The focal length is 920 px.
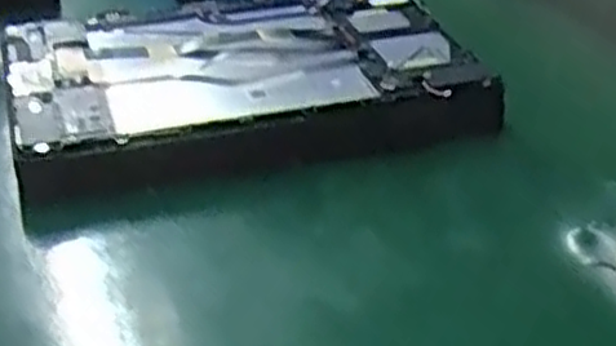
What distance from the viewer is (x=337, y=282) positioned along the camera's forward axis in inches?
14.97

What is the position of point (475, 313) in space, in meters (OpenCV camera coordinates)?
(0.067, 0.056, 0.365)

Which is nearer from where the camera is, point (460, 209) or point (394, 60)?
point (460, 209)

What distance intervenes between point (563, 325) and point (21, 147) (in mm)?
242

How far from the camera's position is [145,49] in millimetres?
503

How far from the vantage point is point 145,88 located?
463 millimetres

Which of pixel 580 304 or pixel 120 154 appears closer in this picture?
pixel 580 304

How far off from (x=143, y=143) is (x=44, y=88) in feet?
0.24

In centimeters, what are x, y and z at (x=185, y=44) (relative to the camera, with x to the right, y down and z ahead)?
(-6.7, -7.0, 50.6)

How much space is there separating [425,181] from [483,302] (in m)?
0.08

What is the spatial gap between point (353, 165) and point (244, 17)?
145 mm

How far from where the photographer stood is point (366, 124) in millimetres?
442

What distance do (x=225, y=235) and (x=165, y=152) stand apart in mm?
49

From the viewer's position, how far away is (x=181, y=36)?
51.4 cm

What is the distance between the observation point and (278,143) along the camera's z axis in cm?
42.4

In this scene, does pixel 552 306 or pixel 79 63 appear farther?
pixel 79 63

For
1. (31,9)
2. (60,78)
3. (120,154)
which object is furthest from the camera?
(31,9)

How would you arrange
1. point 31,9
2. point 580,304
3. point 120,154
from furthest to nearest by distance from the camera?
point 31,9, point 120,154, point 580,304

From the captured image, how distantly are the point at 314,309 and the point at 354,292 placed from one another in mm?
20

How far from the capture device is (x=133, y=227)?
1.347ft

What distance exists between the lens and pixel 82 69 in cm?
47.2

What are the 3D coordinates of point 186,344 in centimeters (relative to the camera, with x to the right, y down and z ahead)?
(-4.5, 6.3, 33.4)

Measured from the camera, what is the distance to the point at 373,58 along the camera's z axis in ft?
1.60
